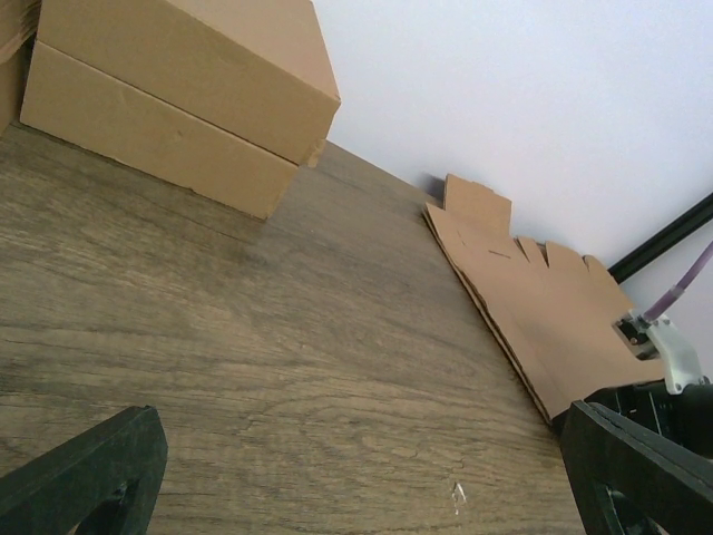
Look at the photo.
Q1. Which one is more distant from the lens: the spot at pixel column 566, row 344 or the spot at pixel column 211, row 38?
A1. spot at pixel column 566, row 344

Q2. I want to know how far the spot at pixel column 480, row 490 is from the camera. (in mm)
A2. 318

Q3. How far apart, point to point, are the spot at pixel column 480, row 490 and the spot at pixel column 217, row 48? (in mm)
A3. 354

